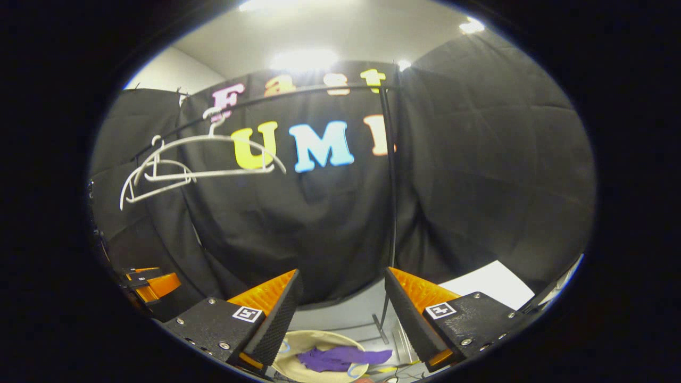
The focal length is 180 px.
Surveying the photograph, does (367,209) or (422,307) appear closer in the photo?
(422,307)

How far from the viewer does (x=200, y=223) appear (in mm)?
863

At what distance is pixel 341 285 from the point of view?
45.62 inches

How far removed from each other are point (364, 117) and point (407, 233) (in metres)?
0.917

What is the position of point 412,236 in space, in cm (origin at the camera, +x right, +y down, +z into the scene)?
(50.3, 33.6, 111.8)

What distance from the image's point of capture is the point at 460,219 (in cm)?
69.6

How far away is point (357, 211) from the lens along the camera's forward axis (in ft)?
3.323

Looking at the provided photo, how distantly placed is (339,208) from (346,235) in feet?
0.648

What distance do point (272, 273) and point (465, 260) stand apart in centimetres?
120.2

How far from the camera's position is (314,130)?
2.957ft

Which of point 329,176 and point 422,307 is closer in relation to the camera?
point 422,307

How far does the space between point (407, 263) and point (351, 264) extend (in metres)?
0.428

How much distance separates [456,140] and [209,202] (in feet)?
4.777

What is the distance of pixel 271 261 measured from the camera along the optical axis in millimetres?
981

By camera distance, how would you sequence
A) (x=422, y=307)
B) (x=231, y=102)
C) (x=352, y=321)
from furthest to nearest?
1. (x=352, y=321)
2. (x=231, y=102)
3. (x=422, y=307)

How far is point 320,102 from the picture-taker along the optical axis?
2.907ft

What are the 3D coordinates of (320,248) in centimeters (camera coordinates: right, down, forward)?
(-13.4, 37.5, 102.2)

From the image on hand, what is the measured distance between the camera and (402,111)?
36.51 inches

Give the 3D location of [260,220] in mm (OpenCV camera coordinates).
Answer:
(-484, 169, 933)

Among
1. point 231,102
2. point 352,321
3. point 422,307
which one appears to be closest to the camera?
point 422,307

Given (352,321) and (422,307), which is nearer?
(422,307)

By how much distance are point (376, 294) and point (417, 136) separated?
4.657 feet

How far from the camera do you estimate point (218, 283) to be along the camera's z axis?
88.4 centimetres
